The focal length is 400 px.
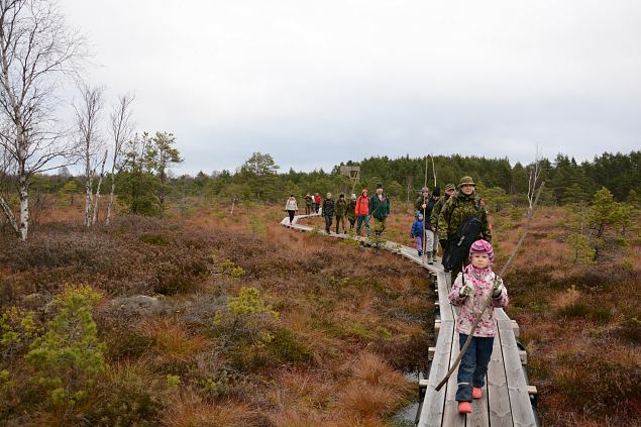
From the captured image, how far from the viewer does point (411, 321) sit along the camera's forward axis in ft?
25.6

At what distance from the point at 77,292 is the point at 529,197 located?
4.23m

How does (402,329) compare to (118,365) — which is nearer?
(118,365)

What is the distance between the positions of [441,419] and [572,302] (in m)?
5.52

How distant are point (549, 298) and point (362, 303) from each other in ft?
13.3

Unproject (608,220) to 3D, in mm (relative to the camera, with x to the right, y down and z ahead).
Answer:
(10105, 248, 14133)

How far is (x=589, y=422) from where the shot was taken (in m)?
4.27

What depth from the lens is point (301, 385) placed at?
5.27m

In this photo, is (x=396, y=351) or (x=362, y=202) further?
(x=362, y=202)

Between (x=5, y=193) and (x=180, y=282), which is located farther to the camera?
(x=5, y=193)

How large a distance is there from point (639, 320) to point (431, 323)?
3366 millimetres

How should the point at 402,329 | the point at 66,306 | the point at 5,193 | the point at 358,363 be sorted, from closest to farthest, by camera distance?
the point at 66,306
the point at 358,363
the point at 402,329
the point at 5,193

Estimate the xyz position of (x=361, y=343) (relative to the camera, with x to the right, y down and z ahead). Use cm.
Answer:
(70, 220, 681)

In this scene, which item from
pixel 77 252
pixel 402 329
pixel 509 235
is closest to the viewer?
pixel 402 329

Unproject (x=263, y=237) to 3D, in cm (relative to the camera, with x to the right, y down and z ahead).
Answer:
(-219, 94, 1557)

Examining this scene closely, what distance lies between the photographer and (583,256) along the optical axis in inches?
407

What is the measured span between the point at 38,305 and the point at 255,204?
1120 inches

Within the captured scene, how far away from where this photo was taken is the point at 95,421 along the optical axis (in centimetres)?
376

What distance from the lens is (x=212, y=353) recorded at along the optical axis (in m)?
5.33

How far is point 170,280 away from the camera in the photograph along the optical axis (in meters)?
8.44

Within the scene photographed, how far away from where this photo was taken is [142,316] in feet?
20.4

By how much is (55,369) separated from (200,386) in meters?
1.52

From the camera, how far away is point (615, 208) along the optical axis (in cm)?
1375
